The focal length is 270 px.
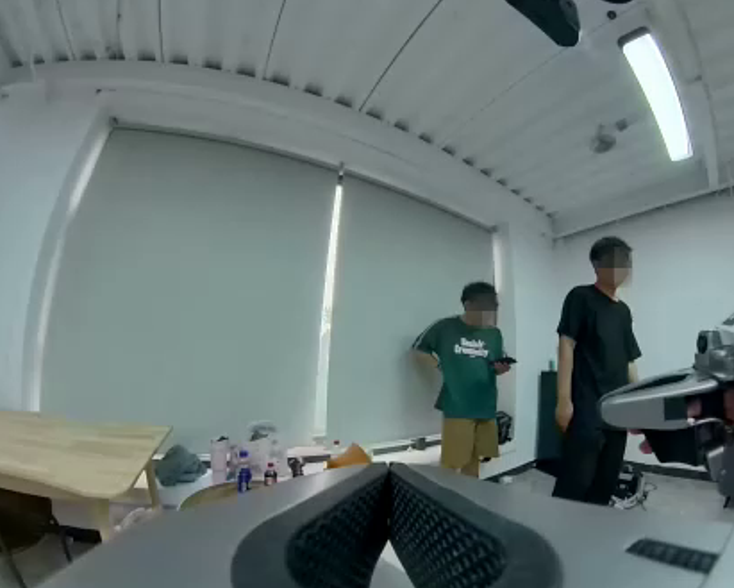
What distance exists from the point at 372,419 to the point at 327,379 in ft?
1.47

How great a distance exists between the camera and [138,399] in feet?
3.98

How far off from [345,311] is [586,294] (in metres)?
1.47

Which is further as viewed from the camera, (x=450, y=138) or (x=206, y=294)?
(x=450, y=138)

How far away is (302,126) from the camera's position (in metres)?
1.81

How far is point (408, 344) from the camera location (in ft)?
6.71

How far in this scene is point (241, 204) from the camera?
5.673 ft

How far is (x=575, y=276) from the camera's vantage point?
8.995 ft

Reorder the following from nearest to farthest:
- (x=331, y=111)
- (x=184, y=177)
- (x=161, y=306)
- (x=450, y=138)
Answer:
(x=161, y=306) < (x=184, y=177) < (x=331, y=111) < (x=450, y=138)

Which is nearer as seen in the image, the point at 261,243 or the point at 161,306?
the point at 161,306

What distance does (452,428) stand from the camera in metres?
1.51

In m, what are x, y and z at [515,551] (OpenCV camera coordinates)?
(0.037, 0.064, 0.044)

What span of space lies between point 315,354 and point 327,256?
2.302ft

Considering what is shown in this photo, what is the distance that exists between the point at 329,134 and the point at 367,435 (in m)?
2.21

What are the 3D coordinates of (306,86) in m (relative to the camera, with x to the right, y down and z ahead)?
(-0.447, -1.510, 1.725)

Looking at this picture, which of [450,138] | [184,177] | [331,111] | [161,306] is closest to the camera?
[161,306]

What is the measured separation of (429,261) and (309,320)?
1.16 meters

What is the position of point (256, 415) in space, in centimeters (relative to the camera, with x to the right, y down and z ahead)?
(-69.5, 73.6, 150.1)

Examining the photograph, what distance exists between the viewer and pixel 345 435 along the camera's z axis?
5.487 ft

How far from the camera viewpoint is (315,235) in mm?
1926

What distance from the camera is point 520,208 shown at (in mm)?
2694

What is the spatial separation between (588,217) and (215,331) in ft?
12.50

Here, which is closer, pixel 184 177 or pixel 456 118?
pixel 184 177
